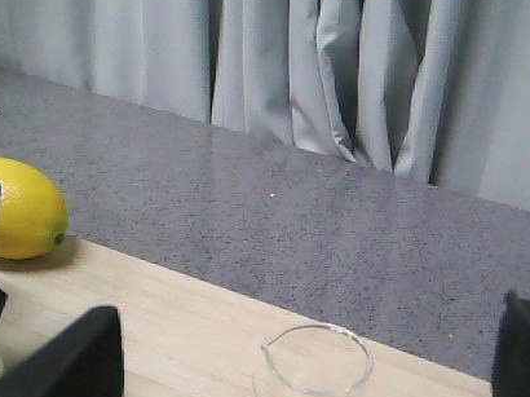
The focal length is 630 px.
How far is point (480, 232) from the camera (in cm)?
59.4
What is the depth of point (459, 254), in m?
0.551
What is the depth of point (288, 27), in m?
0.715
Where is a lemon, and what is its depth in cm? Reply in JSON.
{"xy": [31, 220], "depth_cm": 41.0}
